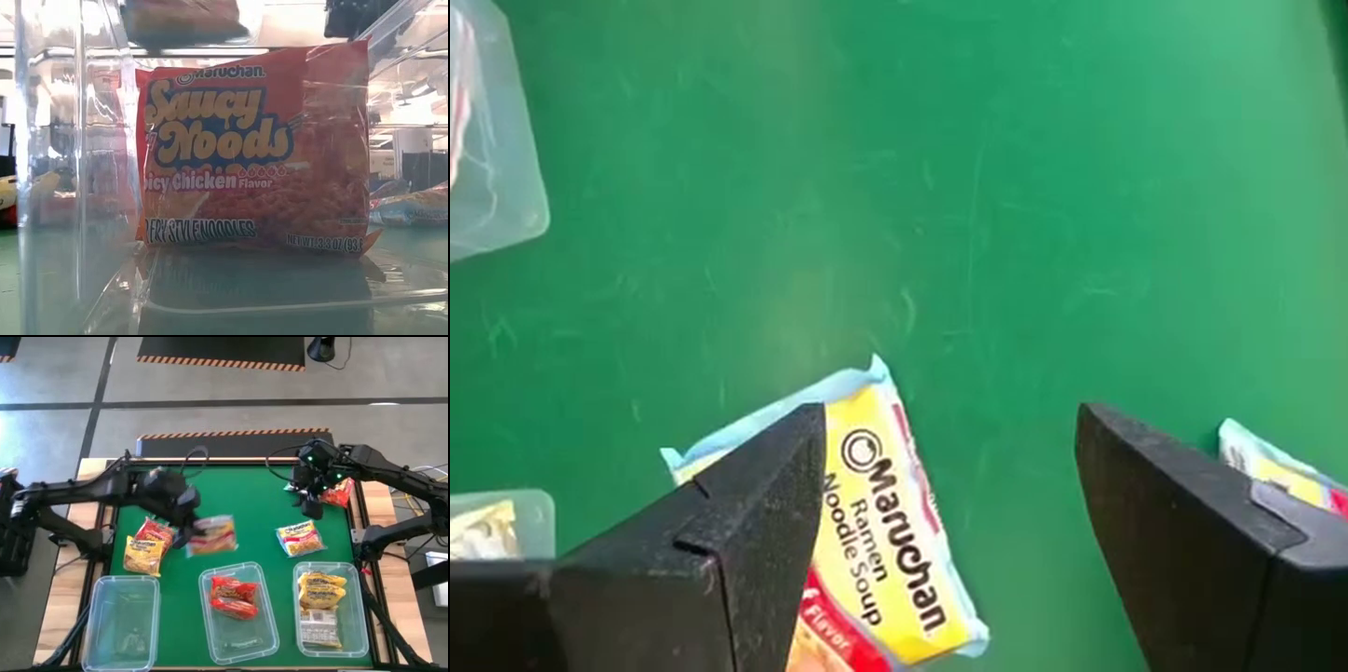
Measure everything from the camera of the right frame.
From the lens, pixel (887, 617) is about 26.8 centimetres away.
Measured from the camera, pixel (1272, 222) sits behind the yellow packet at (874, 542) by 4.2 centimetres.
Pixel (969, 384) is at a depth of 31.3 centimetres.
The z-distance from the camera to pixel (485, 137) is 32.2 centimetres.
Comparing how far pixel (720, 528) and pixel (812, 408) are from the camera, the nearer is pixel (720, 528).
The picture puts pixel (1307, 522) at a depth of 6.4 centimetres.
